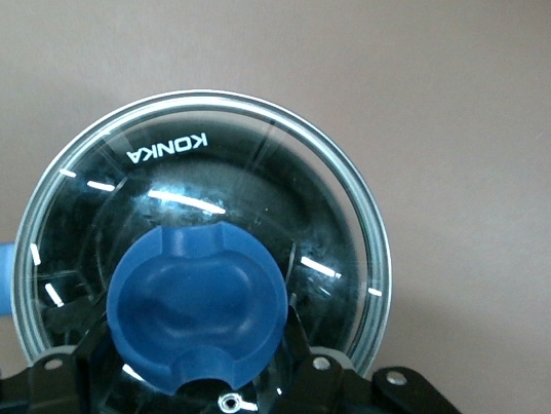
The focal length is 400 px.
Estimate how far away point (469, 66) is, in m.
0.29
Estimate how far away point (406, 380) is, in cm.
10.3
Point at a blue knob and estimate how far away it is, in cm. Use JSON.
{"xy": [198, 298], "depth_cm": 14.2}
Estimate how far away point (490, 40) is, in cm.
28.6
